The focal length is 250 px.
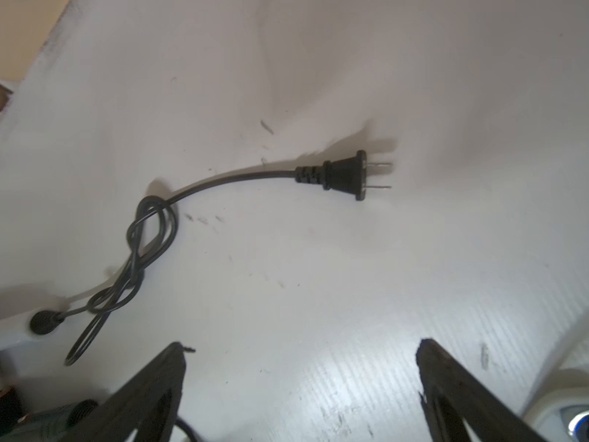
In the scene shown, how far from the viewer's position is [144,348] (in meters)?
0.254

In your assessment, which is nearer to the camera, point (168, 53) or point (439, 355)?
point (439, 355)

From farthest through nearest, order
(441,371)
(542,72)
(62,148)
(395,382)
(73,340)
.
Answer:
1. (73,340)
2. (62,148)
3. (395,382)
4. (542,72)
5. (441,371)

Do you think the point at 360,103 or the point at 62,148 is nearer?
the point at 360,103

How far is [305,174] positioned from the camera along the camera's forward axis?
16.2 cm

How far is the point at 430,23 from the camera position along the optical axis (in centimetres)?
13.7

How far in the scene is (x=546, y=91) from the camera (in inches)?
4.89

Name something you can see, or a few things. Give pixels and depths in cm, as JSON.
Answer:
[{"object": "loose plug", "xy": [345, 175], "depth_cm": 14.9}]

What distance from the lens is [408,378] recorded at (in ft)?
0.553

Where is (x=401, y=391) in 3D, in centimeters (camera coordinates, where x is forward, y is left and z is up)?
(17.2, -7.4, -10.9)

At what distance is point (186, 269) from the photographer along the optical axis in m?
0.221

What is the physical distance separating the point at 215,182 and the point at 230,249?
5.1 cm

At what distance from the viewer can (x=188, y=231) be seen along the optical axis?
0.214 meters

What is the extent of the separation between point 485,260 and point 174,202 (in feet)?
0.743

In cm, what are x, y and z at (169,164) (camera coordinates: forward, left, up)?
(21.1, 10.6, 4.5)

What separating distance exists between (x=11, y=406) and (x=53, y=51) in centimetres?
42.7

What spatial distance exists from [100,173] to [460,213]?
0.303m

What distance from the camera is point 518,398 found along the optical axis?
14.7cm
